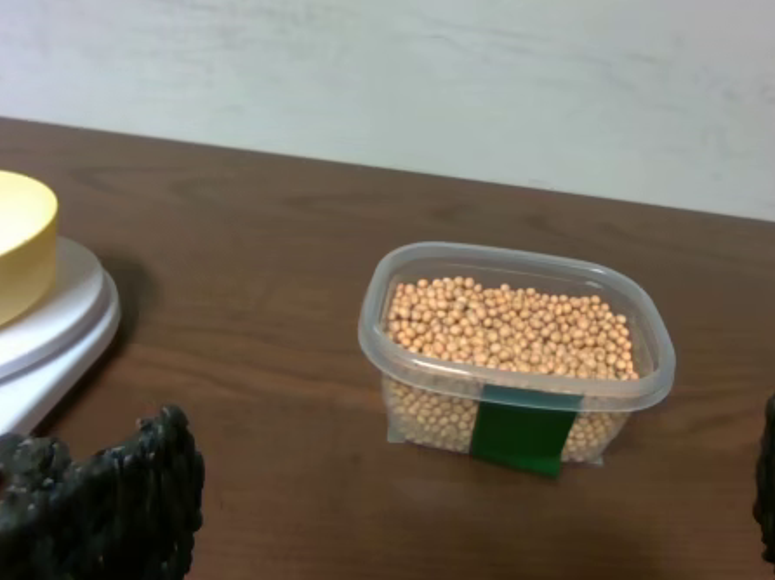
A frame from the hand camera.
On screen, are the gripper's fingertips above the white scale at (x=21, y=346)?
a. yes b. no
b.
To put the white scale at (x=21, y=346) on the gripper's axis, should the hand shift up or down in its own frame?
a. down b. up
a.
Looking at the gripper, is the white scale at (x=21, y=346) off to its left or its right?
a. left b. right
a.
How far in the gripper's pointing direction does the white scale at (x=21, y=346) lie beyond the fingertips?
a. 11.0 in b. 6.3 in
b.
